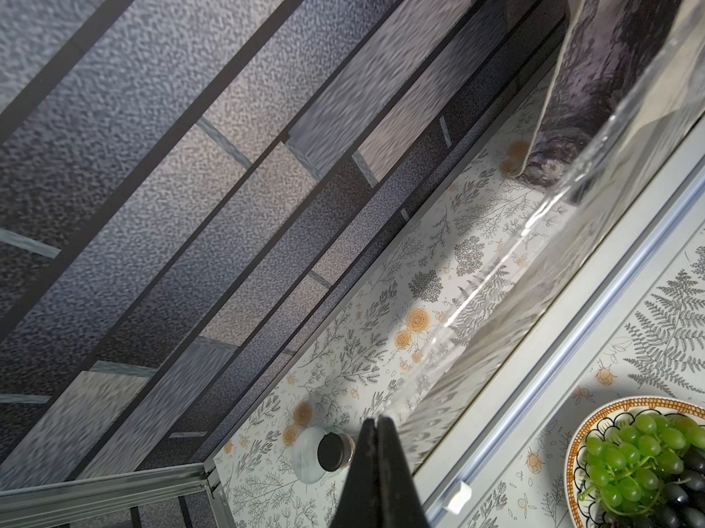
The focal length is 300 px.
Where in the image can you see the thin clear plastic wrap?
(518,257)

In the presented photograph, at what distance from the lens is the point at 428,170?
0.591 metres

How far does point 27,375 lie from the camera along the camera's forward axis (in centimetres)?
34.5

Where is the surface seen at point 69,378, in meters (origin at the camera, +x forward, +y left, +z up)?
(0.376, 0.330, -0.126)

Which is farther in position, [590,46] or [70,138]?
[590,46]

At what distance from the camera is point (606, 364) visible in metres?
0.371

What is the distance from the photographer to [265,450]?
557 mm

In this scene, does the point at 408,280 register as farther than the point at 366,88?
Yes

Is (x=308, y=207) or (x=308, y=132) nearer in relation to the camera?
(x=308, y=132)

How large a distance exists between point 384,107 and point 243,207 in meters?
0.253

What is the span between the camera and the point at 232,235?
411mm

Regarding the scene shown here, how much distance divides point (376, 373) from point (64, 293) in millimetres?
413

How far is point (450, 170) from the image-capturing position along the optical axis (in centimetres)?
60.1

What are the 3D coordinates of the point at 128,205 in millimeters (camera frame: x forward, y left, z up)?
(322, 228, 56)

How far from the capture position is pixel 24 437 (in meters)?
0.379

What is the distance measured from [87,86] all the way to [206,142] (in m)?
0.097

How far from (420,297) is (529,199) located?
250mm

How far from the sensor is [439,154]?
1.925 ft
